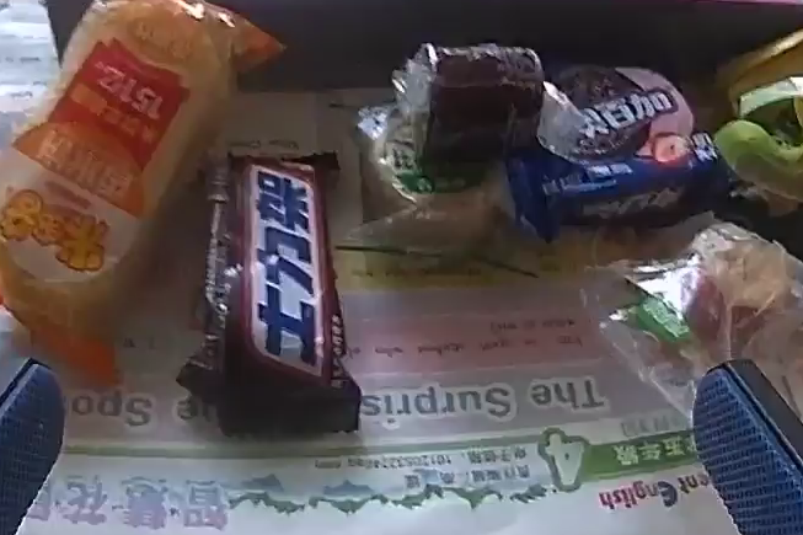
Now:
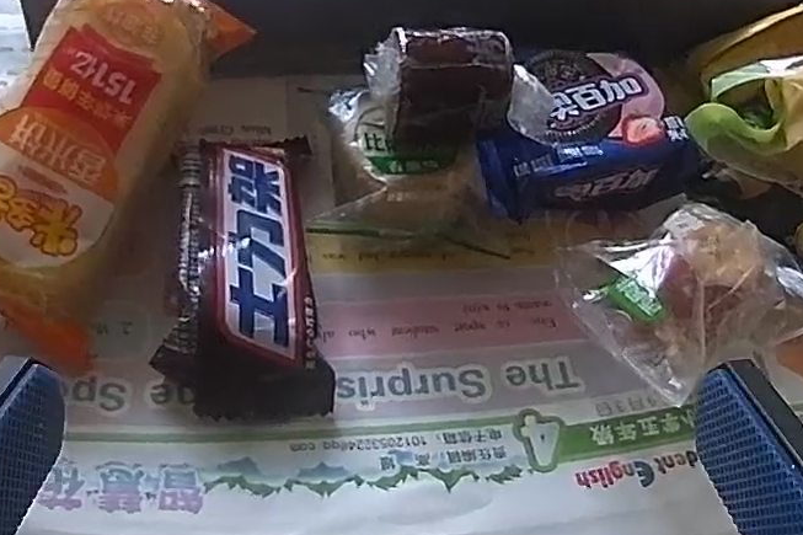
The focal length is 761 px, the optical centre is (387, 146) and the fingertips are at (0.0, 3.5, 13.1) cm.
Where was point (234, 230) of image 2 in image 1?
[262, 247]
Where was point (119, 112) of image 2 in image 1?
[147, 128]
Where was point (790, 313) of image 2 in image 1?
out of view
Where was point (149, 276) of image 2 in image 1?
[176, 291]
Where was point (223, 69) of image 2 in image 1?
[252, 83]
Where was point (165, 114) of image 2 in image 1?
[193, 130]
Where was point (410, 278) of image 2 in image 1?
[437, 296]
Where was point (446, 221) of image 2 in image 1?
[475, 240]
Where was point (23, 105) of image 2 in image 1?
[51, 120]
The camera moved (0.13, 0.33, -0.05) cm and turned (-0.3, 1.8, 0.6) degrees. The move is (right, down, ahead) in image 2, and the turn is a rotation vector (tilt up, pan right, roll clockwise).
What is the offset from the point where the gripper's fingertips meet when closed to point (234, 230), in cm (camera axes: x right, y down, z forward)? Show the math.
Match in image 1: (262, 247)
Lens distortion: small
Without the rotation = (262, 247) rotated by (0.3, -1.8, -0.6) degrees = (238, 245)
Parallax in y = 245 - 230 = 15 px
Pixels from centre = 245 - 146 = 99 px
Depth = (focal length · move down - pixels from centre · move ahead) / parallax = (761 · 0.33 - 99 · (-0.05)) / 15 = (251.13 - (-4.95)) / 15 = 256.08 / 15 = 17.1 cm
Right of the camera = (x - centre x) · depth / focal length = (234 - 387) · 17.1 / 761 = -3.4 cm
Down from the camera = (y - centre y) · depth / focal length = (230 - 146) · 17.1 / 761 = 1.9 cm
From the fingertips = (right, down, depth) - fingertips = (-3.4, 1.9, 17.1) - (0.0, 3.5, 13.1) = (-3.4, -1.6, 4.0) cm
Would the fingertips close on that exact spot? no
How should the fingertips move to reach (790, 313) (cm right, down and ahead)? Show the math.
Match in image 1: out of view, so can't triangulate
Depth ≈ 16.8 cm
Right of the camera ≈ 10.1 cm
Down from the camera ≈ 4.2 cm
From the fingertips = (right, down, depth) - fingertips = (10.1, 4.2, 16.8) - (0.0, 3.5, 13.1) = (10.1, 0.7, 3.7) cm
Would the fingertips close on that exact spot? no
